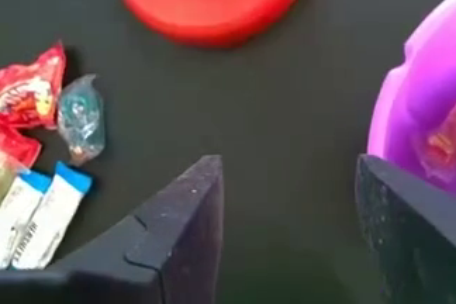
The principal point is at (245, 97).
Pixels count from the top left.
Q1. To reach the red candy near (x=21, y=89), what x, y, z offset in centimetres should be added to the fingertip position? Axes are the camera's: x right, y down, z forward.
A1. (-18.5, -2.5, 23.2)

